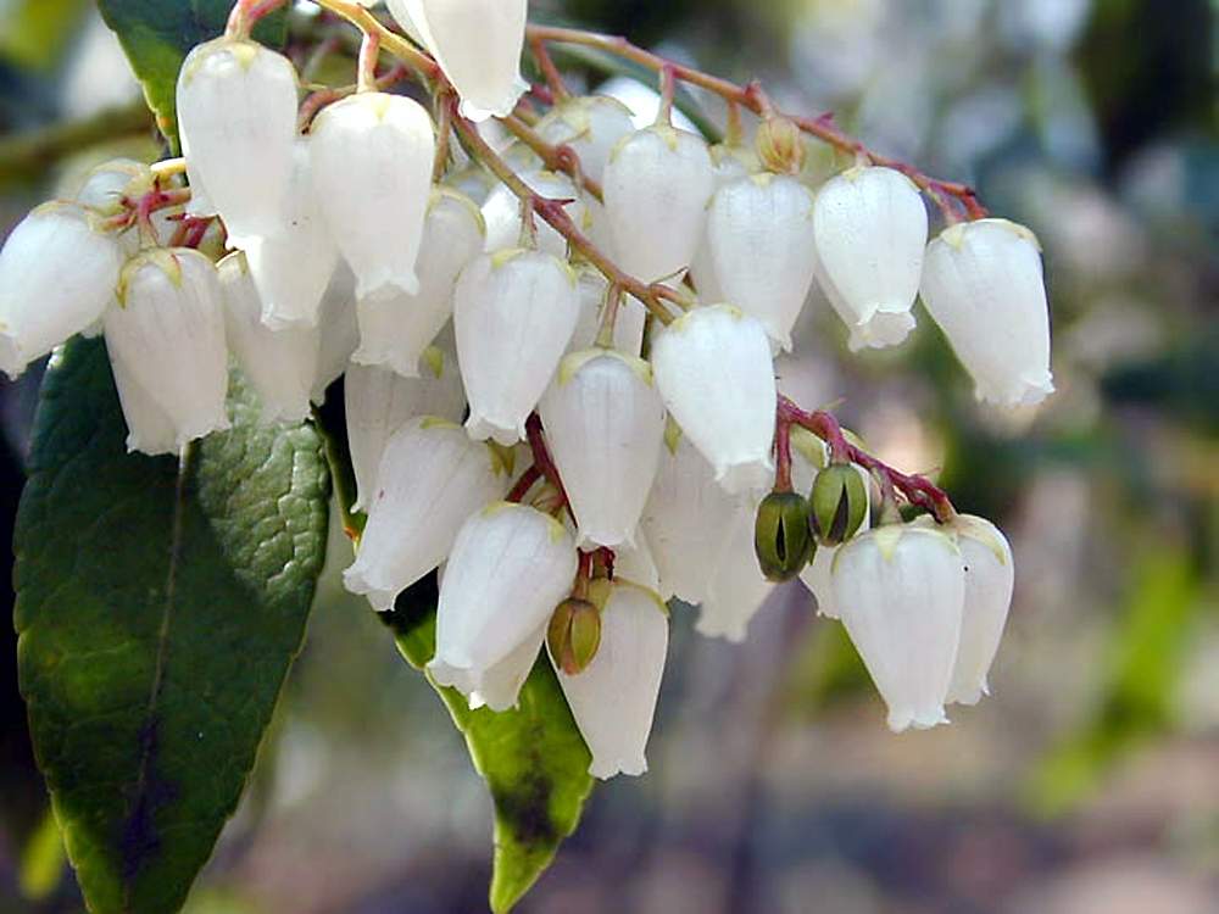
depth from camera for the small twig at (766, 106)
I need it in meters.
0.118 m
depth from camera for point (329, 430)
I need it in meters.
0.121 m
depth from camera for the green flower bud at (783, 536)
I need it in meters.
0.107 m
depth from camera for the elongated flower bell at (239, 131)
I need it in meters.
0.106 m
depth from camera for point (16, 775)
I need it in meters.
0.157 m
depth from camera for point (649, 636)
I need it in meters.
0.111 m
